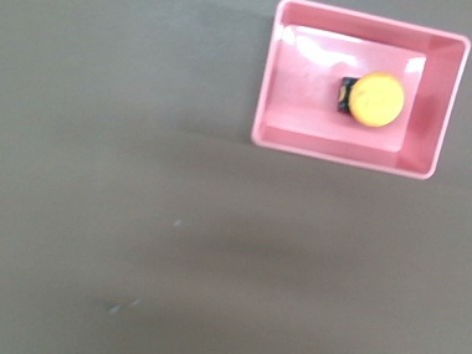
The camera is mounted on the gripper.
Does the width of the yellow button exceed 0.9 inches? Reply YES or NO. YES
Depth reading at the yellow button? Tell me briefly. About 13.7 inches.
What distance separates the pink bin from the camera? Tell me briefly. 16.4 inches, roughly.
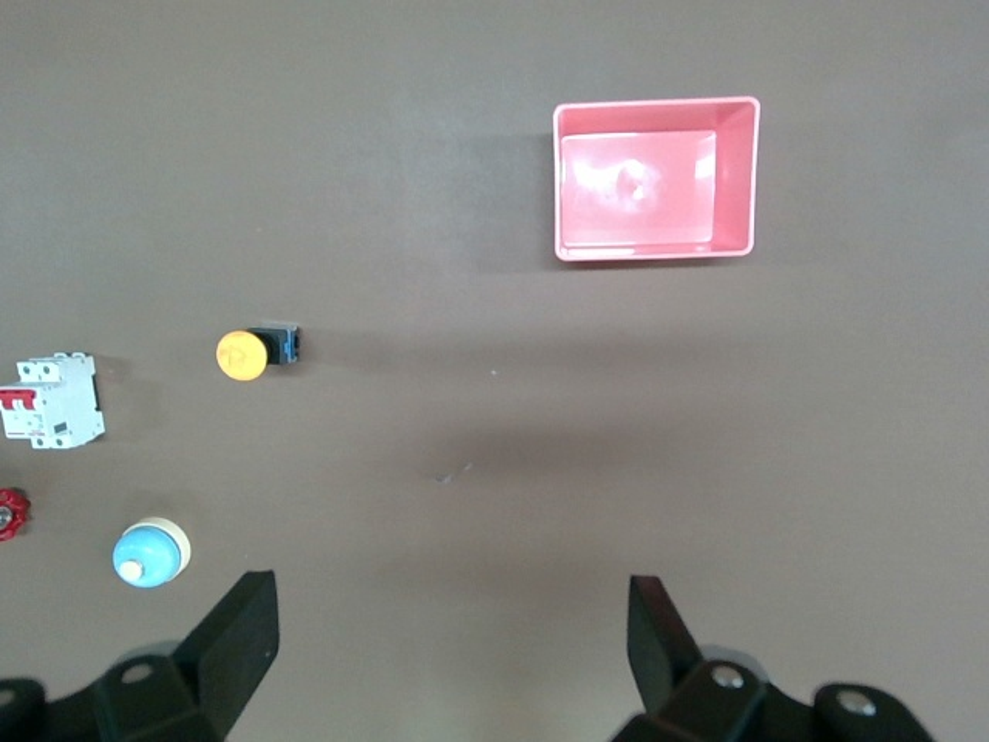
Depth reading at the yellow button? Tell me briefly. About 18.0 inches.
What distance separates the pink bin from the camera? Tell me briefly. 19.4 inches, roughly.
